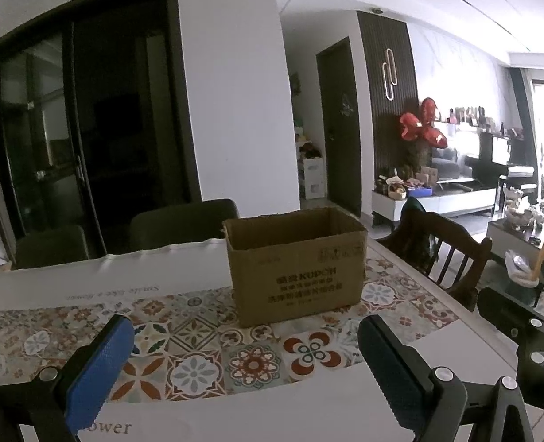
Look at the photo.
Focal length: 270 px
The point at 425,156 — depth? 253.2 cm, roughly.
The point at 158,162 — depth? 158.1 cm, roughly.
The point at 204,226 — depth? 86.9 cm, roughly.
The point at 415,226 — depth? 79.4 cm, roughly.
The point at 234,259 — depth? 39.6 cm, roughly.
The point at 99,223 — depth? 155.0 cm, roughly.
